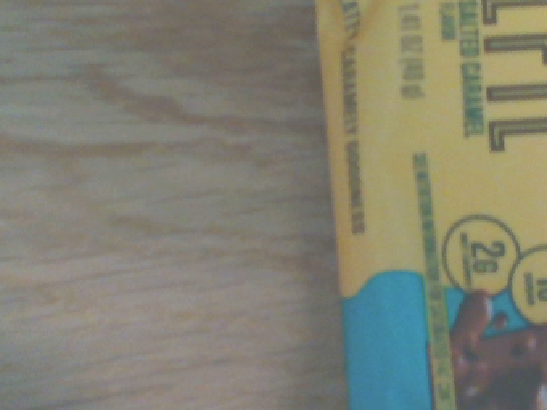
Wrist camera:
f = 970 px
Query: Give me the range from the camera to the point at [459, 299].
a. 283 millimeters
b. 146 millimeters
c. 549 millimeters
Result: b
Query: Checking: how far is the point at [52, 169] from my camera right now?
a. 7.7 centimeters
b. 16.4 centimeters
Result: b
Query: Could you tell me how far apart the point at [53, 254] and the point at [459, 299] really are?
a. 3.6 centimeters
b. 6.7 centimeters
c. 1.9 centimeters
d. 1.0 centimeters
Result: b
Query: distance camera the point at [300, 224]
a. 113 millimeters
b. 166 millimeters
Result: b
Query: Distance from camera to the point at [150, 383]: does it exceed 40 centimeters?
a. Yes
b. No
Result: b
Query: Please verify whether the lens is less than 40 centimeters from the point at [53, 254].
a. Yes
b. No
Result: a
